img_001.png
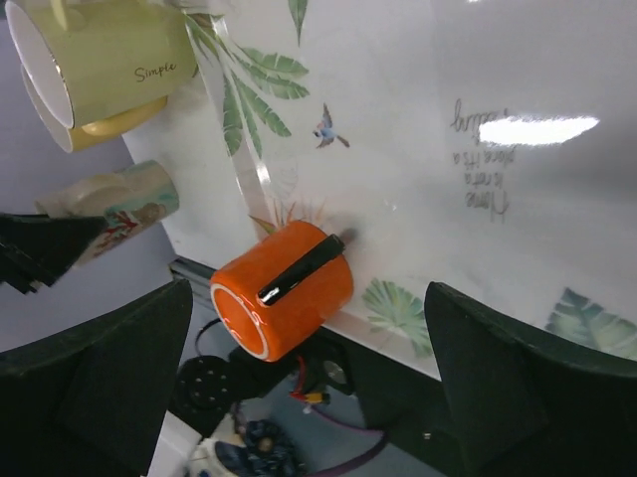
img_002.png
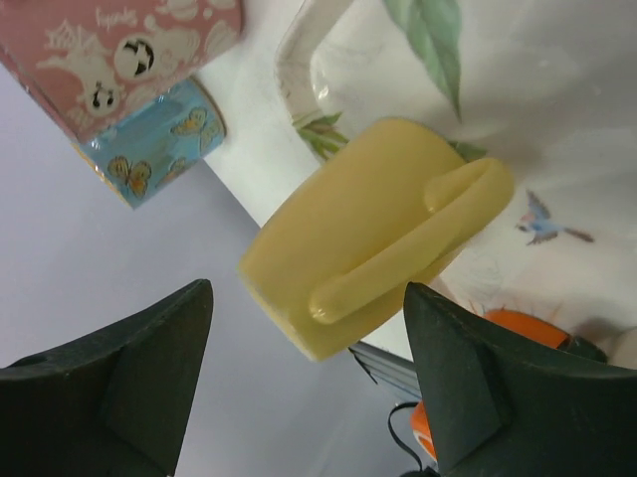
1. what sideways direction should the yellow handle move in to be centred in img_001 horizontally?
right
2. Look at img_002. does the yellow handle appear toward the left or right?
right
